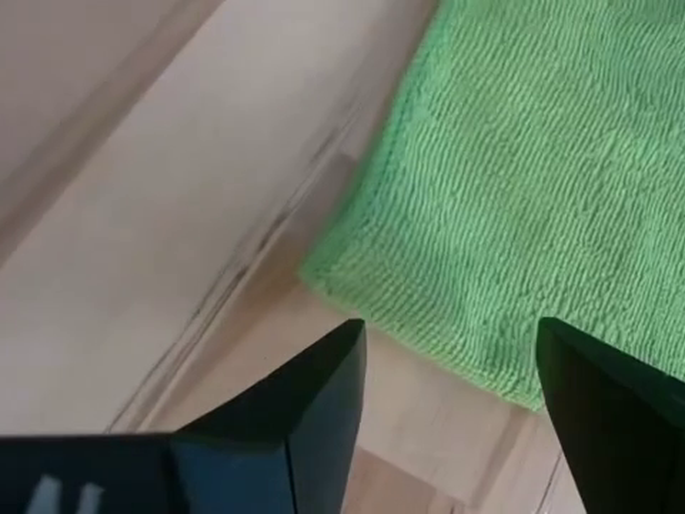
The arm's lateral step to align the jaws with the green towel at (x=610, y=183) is 2 inches to the right.
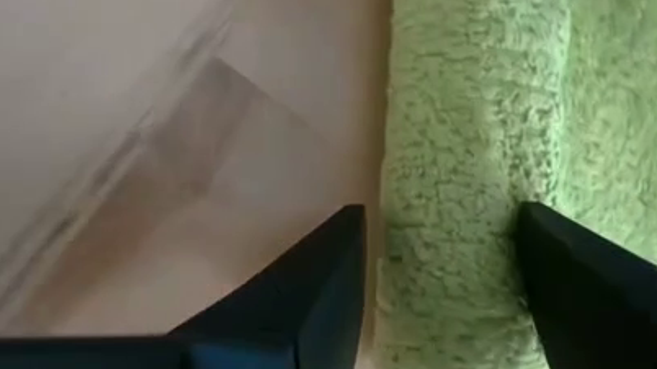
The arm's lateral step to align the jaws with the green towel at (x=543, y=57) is 1 inch to the right.
